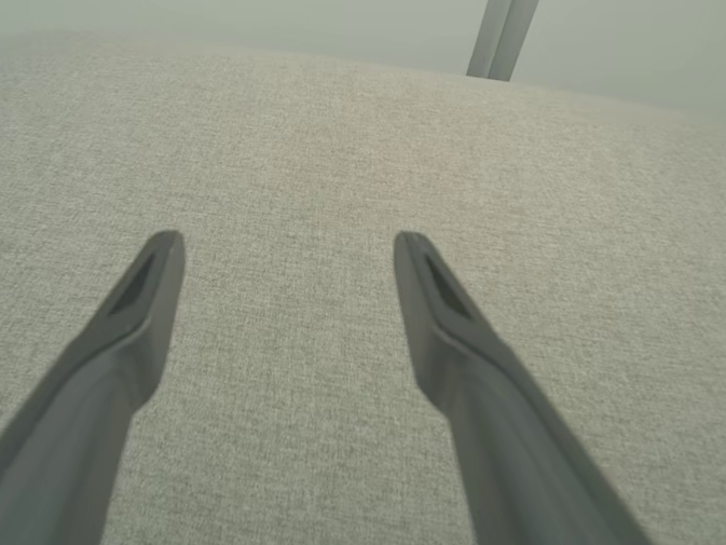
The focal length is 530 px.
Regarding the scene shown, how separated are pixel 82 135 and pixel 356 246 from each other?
6.80 inches

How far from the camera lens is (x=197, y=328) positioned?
0.673ft

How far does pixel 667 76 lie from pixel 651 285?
696 millimetres

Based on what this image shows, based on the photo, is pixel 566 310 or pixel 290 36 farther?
pixel 290 36

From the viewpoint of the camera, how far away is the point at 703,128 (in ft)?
1.461

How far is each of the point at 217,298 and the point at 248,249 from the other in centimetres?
3.2

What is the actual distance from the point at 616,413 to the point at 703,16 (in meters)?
0.771

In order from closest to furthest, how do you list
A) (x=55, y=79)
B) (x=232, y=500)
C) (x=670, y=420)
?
(x=232, y=500)
(x=670, y=420)
(x=55, y=79)

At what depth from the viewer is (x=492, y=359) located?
0.085 metres

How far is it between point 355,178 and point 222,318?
0.121 metres

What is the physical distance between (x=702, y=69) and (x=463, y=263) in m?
0.772

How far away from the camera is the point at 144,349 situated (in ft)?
0.267

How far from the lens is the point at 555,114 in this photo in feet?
1.327

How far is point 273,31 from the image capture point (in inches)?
28.21

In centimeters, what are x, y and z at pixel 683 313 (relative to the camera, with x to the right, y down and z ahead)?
(14.3, 1.8, 26.7)

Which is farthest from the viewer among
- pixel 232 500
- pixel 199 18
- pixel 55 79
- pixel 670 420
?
pixel 199 18

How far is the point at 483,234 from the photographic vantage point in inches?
10.95

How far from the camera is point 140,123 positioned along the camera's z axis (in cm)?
29.7

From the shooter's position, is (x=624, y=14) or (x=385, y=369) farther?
(x=624, y=14)

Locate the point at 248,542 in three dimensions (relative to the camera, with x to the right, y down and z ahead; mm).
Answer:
(-35, 82, 164)

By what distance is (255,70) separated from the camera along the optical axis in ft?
1.239

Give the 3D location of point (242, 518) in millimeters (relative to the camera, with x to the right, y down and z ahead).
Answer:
(-38, 76, 167)

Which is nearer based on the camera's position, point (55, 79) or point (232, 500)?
point (232, 500)
